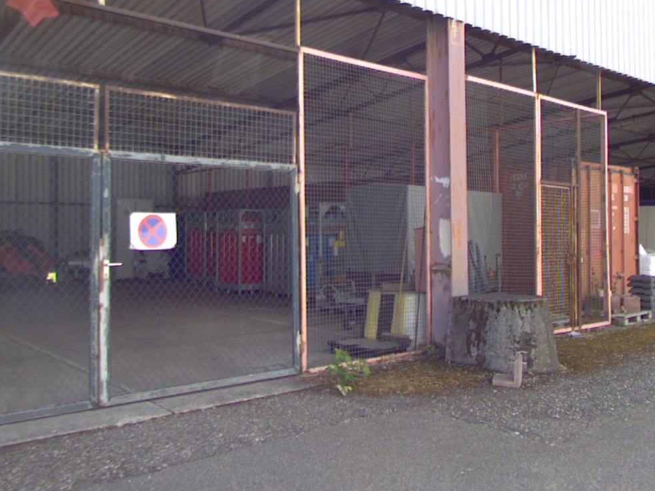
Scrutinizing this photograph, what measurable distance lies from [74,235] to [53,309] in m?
7.58

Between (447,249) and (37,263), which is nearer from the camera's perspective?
(447,249)

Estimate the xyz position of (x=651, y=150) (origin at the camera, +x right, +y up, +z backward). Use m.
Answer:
(14.15, 4.04, -29.28)

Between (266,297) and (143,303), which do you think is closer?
(143,303)

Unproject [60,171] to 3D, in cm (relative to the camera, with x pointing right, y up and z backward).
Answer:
(-771, 207, -1873)

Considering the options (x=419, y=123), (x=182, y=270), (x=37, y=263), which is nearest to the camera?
(x=419, y=123)

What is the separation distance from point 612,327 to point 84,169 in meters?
15.0

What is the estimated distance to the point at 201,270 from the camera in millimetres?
18120

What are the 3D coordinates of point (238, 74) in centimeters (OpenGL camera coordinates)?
(-203, 372, -1473)

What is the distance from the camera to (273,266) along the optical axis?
14.6 meters

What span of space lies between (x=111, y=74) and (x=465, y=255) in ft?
29.5

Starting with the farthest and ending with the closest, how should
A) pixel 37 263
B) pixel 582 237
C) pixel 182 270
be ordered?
1. pixel 182 270
2. pixel 37 263
3. pixel 582 237

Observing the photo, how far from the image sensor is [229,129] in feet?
61.2

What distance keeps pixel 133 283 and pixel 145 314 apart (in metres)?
7.09

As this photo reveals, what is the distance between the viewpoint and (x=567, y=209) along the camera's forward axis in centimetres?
948

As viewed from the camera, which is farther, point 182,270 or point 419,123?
point 182,270

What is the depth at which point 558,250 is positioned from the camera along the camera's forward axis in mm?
9417

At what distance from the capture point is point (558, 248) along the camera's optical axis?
37.2 feet

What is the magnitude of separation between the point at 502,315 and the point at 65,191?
15295 millimetres

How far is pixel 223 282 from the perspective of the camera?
15.3m

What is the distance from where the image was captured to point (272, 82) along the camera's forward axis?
15.5 meters

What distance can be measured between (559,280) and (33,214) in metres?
14.1

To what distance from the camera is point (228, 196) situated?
1919 cm
